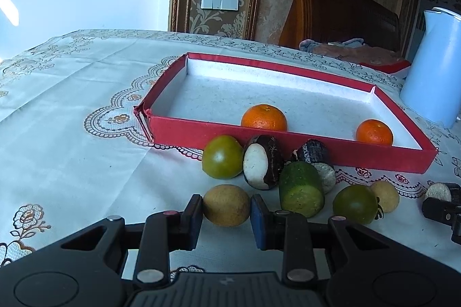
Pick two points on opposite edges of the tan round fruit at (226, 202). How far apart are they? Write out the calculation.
Physical size: about 2.5 cm
Opposite edges: (226, 184), (226, 226)
Apparent size = 226 - 184 = 42 px
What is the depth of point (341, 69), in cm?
55.4
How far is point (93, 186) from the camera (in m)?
0.175
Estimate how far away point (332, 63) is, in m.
0.594
